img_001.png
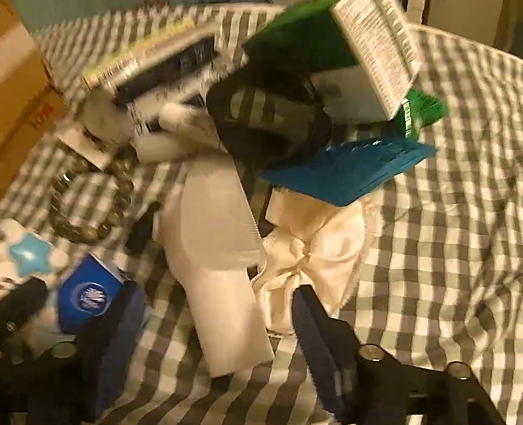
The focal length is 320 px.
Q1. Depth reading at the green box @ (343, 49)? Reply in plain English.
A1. It's about 0.151 metres away.

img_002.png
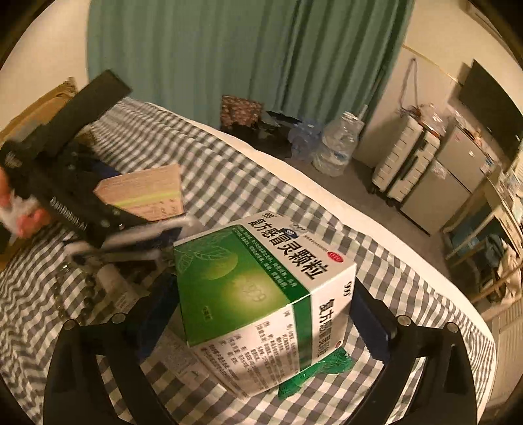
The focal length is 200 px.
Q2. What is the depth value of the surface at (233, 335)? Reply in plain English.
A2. Looks like 0.068 metres.

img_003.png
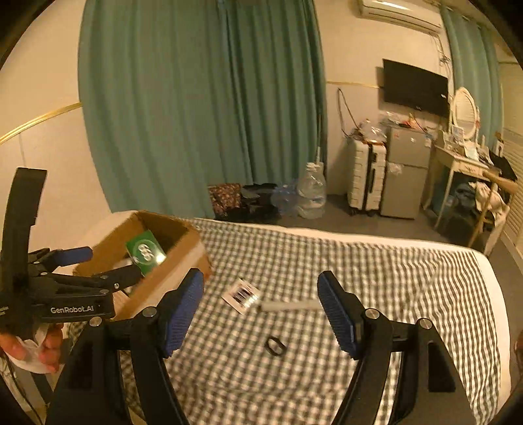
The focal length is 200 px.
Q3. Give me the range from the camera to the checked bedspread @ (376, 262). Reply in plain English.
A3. Roughly 0.408 metres.

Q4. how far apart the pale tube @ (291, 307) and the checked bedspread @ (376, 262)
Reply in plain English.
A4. Best guess: 0.224 metres.

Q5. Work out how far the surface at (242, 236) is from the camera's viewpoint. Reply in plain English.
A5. Roughly 0.552 metres from the viewpoint.

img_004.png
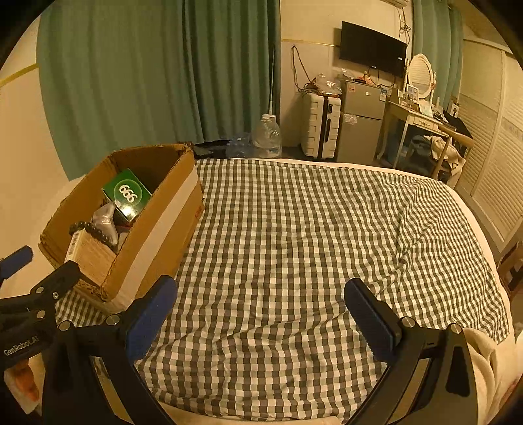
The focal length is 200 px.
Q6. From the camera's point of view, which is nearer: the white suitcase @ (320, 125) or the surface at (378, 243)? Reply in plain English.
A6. The surface at (378, 243) sits closer.

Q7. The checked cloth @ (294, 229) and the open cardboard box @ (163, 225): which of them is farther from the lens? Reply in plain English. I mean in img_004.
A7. The checked cloth is more distant.

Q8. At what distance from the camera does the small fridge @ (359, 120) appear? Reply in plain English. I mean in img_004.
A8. Looks like 1.437 metres.

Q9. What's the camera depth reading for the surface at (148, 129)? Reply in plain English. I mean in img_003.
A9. Roughly 0.954 metres.

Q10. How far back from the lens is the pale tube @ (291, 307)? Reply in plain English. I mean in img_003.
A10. The pale tube @ (291, 307) sits about 0.365 metres away.

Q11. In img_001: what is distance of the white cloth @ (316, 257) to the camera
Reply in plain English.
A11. It's 0.154 metres away.

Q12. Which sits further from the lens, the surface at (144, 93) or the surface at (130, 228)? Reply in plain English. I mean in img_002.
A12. The surface at (144, 93) is the more distant one.

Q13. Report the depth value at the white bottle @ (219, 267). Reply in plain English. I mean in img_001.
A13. 0.154 metres from the camera.

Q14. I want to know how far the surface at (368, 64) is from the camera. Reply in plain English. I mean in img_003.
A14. Roughly 1.236 metres from the viewpoint.

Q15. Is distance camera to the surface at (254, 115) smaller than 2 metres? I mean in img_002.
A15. Yep.

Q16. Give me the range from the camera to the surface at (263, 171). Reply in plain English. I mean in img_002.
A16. Estimated at 0.274 metres.

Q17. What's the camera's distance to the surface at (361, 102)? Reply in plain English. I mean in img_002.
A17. Roughly 1.325 metres.

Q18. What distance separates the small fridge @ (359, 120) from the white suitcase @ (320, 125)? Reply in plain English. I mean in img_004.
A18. Looks like 0.361 metres.

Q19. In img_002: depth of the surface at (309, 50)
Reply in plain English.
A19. 1.275 metres.

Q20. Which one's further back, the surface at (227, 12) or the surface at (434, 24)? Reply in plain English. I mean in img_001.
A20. The surface at (434, 24) is deeper.

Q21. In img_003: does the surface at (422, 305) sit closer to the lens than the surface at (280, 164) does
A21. Yep.

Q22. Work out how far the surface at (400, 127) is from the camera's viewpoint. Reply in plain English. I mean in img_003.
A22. 1.196 metres, roughly.

